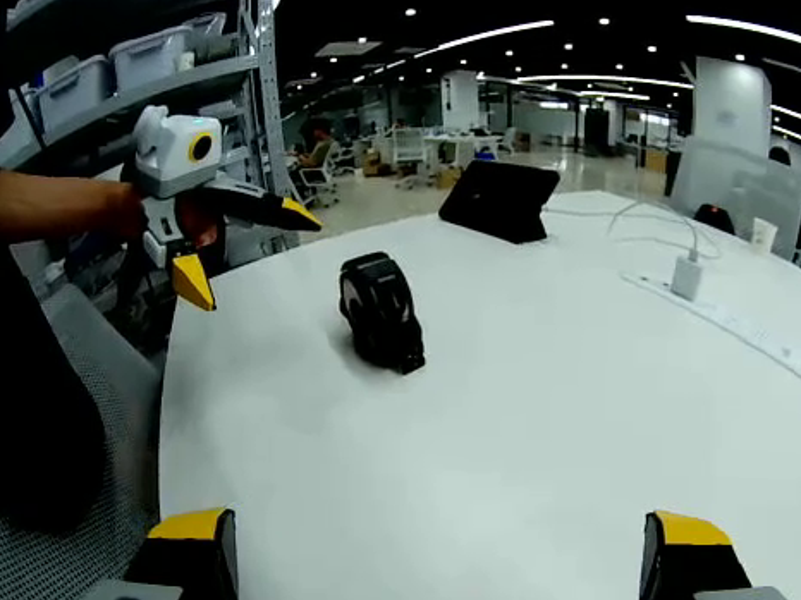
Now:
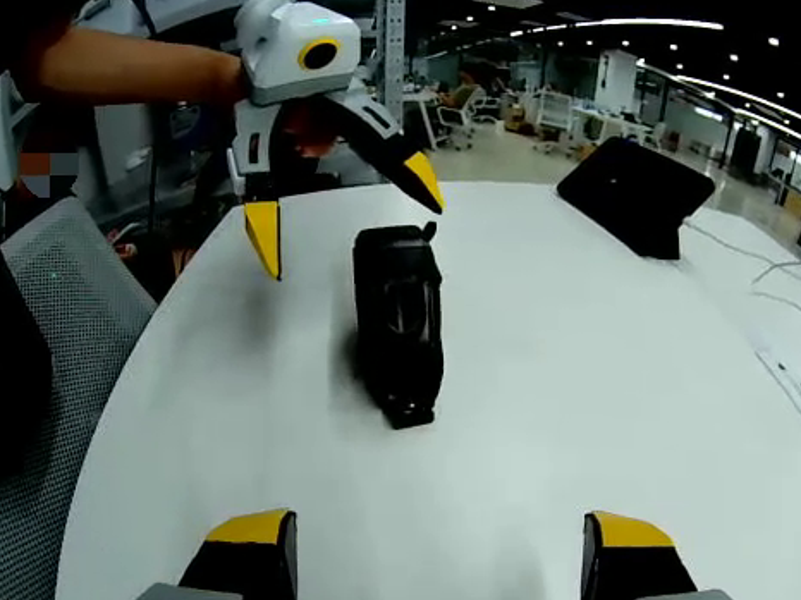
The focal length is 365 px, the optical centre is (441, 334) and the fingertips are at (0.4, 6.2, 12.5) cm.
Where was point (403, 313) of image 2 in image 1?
[391, 300]
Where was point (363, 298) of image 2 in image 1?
[358, 303]
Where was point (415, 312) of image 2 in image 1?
[400, 298]
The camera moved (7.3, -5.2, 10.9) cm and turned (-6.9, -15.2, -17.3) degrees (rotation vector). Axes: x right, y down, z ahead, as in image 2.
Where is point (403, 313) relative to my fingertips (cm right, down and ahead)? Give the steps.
Match in image 1: (391, 300)
Lens distortion: small
With the camera's turn undone = (391, 300) rotated by (6.9, 15.2, 17.3) degrees = (507, 256)
Shift in x = 507 - 403 = 104 px
Pixels from centre = 507 - 441 = 66 px
Depth = (focal length × move right - pixels from centre × move ahead) / shift = (365 × 7.3 - 66 × 10.9) / 104 = (2664.5 - 719.4) / 104 = 1945.1 / 104 = 18.7 cm
Right of the camera = (x - centre x) × depth / focal length = (403 - 441) × 18.7 / 365 = -1.9 cm
Down from the camera = (y - centre y) × depth / focal length = (313 - 334) × 18.7 / 365 = -1.1 cm
Offset = (right, down, depth) - fingertips = (-1.9, -1.1, 18.7) - (0.4, 6.2, 12.5) = (-2.3, -7.3, 6.2) cm
Is that point where the fingertips would close? no
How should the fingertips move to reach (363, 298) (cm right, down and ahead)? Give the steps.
Match in image 1: (358, 303)
Lens distortion: small
With the camera's turn undone = (358, 303) rotated by (6.9, 15.2, 17.3) degrees = (474, 251)
Shift in x = 474 - 363 = 111 px
Pixels from centre = 474 - 441 = 33 px
Depth = (focal length × move right - pixels from centre × move ahead) / shift = (365 × 7.3 - 33 × 10.9) / 111 = (2664.5 - 359.7) / 111 = 2304.8 / 111 = 20.8 cm
Right of the camera = (x - centre x) × depth / focal length = (363 - 441) × 20.8 / 365 = -4.4 cm
Down from the camera = (y - centre y) × depth / focal length = (298 - 334) × 20.8 / 365 = -2.1 cm
Offset = (right, down, depth) - fingertips = (-4.4, -2.1, 20.8) - (0.4, 6.2, 12.5) = (-4.8, -8.3, 8.3) cm
Is that point where the fingertips would close? no
